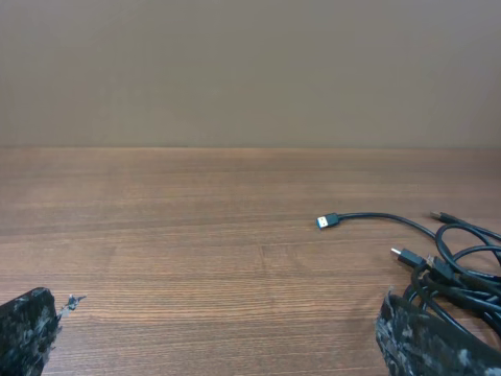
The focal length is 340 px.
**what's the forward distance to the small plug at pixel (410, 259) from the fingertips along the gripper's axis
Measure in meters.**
0.219 meters

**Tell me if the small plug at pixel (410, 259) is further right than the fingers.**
yes

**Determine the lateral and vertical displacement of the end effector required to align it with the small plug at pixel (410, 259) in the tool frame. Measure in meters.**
0.201 meters right, then 0.153 meters down

